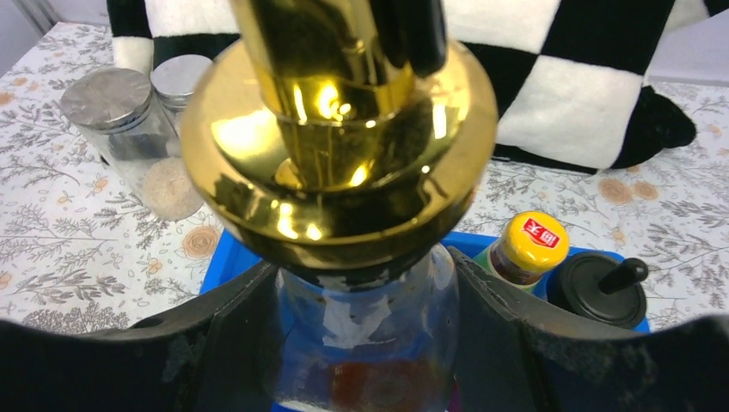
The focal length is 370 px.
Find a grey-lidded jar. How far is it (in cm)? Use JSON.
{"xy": [110, 105], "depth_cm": 29.6}
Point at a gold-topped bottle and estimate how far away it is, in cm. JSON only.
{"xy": [290, 173], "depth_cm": 6.4}
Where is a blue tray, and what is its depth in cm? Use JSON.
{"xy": [234, 257], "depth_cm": 31.6}
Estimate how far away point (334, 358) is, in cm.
10.8
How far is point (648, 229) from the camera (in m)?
0.43
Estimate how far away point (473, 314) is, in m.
0.10
